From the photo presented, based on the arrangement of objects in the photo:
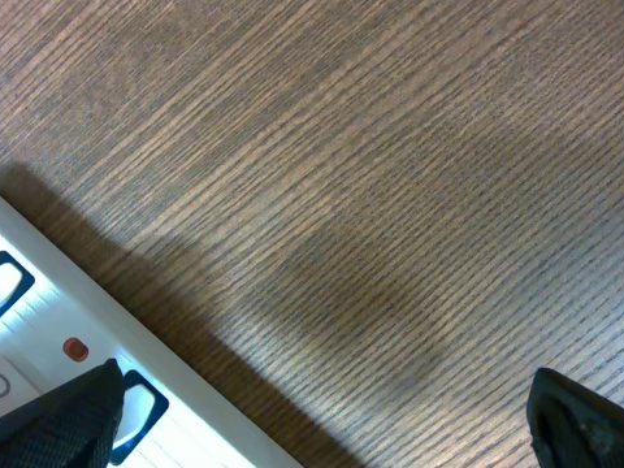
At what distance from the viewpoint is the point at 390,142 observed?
0.127m

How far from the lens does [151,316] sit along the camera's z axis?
13.9 cm

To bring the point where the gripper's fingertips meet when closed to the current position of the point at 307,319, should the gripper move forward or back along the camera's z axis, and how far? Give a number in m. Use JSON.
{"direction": "forward", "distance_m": 0.035}

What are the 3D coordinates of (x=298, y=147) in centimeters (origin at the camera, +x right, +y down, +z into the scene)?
(-0.4, -2.7, 13.1)

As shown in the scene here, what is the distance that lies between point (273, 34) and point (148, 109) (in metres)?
0.047

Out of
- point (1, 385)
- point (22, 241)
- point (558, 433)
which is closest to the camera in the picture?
point (558, 433)

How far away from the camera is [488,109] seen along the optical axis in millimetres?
122

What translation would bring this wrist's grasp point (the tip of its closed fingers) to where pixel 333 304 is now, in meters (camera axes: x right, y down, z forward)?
(0.004, -0.013, 0.034)

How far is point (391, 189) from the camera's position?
12.6cm

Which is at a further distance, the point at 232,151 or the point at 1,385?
the point at 232,151

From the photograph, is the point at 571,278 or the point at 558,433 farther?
the point at 571,278

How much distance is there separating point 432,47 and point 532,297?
79 millimetres

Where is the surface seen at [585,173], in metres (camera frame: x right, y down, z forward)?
(0.079, -0.017, 0.117)

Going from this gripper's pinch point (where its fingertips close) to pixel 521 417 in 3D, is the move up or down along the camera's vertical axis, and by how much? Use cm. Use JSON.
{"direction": "down", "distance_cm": 1.9}

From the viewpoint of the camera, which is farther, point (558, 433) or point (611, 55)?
point (611, 55)

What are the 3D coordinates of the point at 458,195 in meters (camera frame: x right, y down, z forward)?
(0.043, -0.011, 0.123)

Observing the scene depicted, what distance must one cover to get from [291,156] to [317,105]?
18mm

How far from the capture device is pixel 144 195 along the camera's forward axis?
139 mm

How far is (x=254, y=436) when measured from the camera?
0.125 metres

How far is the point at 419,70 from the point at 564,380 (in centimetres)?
9.1

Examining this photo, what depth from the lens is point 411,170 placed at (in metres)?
0.126

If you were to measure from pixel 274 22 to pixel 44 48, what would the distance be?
8.1 cm

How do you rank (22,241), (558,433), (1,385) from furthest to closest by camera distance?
(22,241)
(1,385)
(558,433)

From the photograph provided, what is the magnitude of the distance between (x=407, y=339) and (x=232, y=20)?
4.50 inches

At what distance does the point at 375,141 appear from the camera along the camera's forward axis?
12.7 cm

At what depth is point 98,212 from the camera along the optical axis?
0.142 m

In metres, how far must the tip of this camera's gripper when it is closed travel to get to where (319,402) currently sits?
0.038
